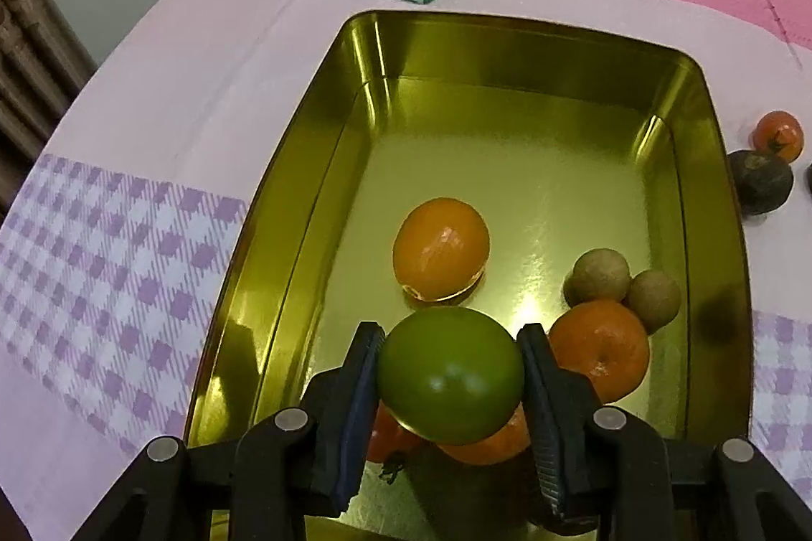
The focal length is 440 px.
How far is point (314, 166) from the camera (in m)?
0.189
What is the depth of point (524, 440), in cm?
12.7
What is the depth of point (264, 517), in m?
0.051
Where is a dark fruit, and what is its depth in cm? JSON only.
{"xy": [762, 179], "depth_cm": 17.6}
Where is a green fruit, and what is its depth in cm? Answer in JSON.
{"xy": [452, 377], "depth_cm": 9.2}
